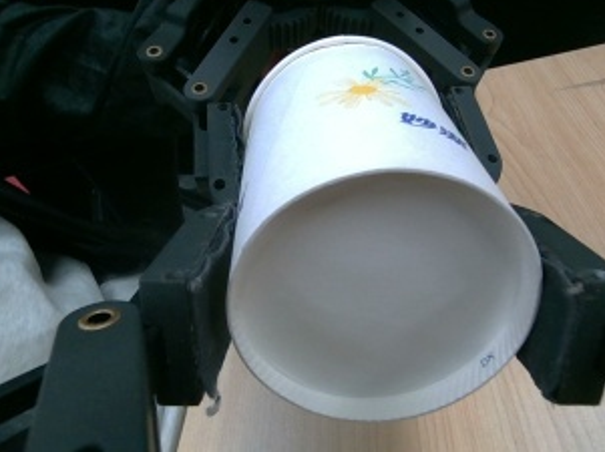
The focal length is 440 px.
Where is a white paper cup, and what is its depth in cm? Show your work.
Position in the image: (384, 274)
Endpoints: (230, 321), (476, 161)
Span in pixels = √((476 − 230)² + (321 − 161)²) = 293 px
True span ≈ 5.0 cm
Depth = focal length × true span / span in pixels = 440 × 5.0 / 293 = 7.5 cm
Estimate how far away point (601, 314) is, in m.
0.070
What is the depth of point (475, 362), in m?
0.081
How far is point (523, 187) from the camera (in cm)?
32.9
